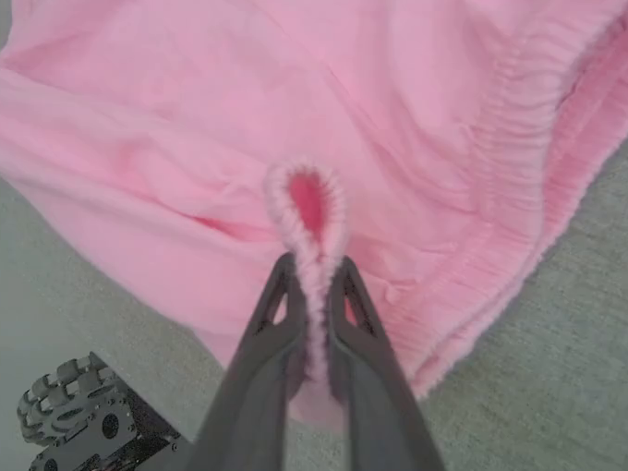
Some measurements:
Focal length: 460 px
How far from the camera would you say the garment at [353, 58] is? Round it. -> 16cm
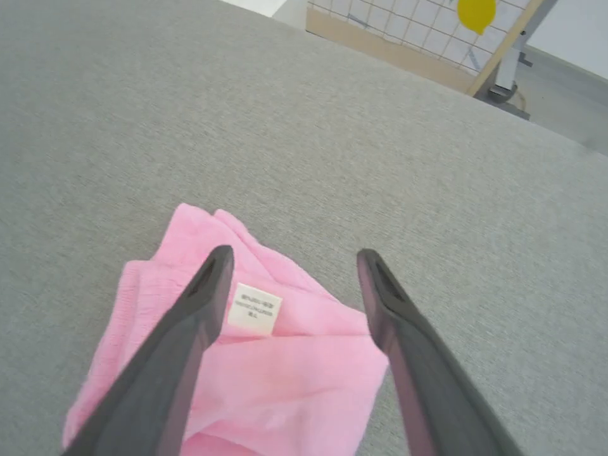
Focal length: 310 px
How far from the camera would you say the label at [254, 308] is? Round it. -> 18cm
